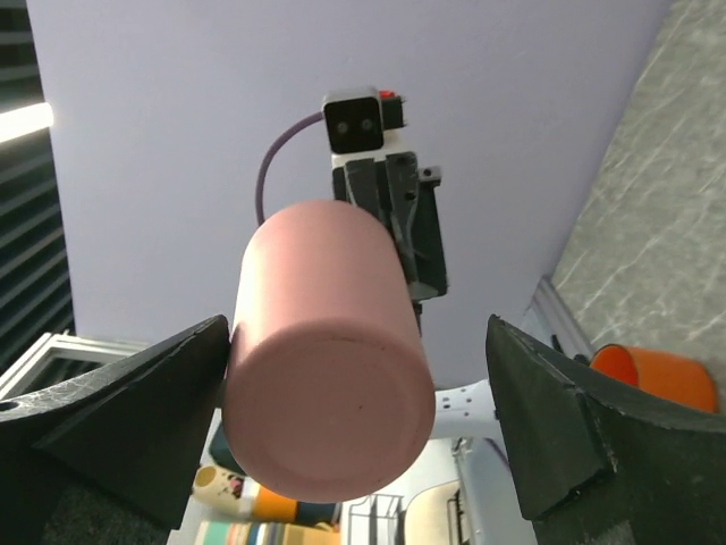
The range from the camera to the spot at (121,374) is 93 mm.
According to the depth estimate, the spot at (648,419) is 66 mm from the camera.
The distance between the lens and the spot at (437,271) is 301 mm.
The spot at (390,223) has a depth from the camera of 269 mm.
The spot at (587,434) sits 76 mm from the camera.
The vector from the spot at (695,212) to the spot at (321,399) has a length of 534 mm.
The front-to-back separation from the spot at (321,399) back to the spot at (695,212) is 369 mm.
